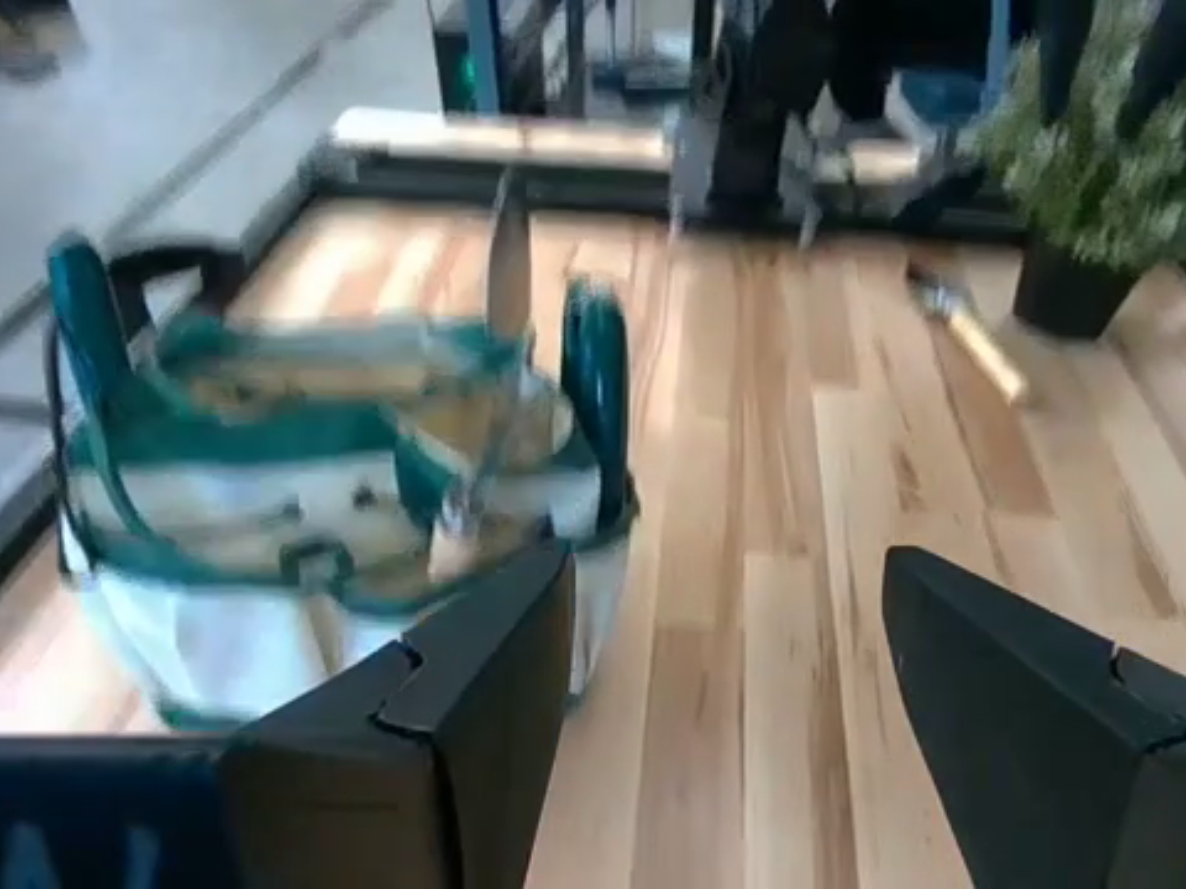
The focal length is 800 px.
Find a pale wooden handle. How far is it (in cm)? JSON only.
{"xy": [964, 324], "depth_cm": 56.5}
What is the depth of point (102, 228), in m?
2.294
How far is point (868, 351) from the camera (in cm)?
55.6
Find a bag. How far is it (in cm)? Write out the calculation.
Pixel: (268, 455)
Opposite edges: (58, 485), (631, 485)
Apparent size = 631 - 58 = 573 px
Real size ≈ 20.9 cm
Distance from the camera = focal length * real size / apparent size = 800 * 20.9 / 573 = 29.2 cm
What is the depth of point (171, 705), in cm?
32.8
